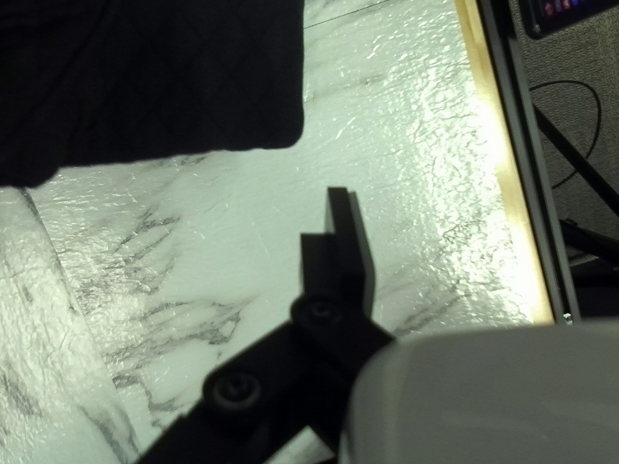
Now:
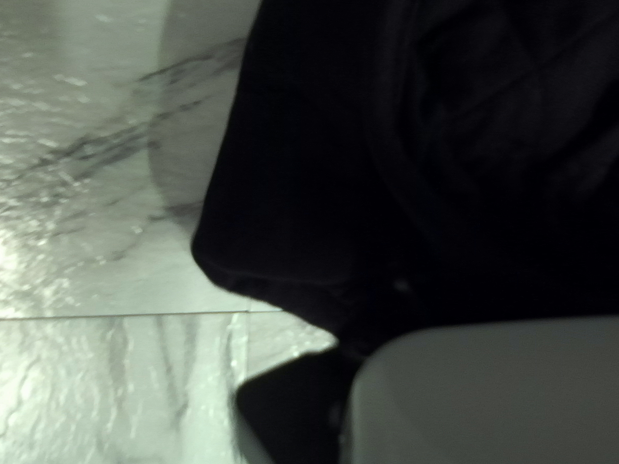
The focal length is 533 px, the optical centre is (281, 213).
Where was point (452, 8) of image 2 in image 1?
out of view
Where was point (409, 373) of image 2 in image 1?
on the gripper
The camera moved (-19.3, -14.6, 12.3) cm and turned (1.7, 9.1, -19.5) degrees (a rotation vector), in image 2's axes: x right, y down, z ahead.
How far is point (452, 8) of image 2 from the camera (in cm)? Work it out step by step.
In image 1: out of view, so can't triangulate
Depth by eye ≈ 18.3 cm
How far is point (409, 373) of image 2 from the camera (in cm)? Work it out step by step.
In image 1: it moves with the camera, so can't triangulate
Depth by eye ≈ 7.2 cm
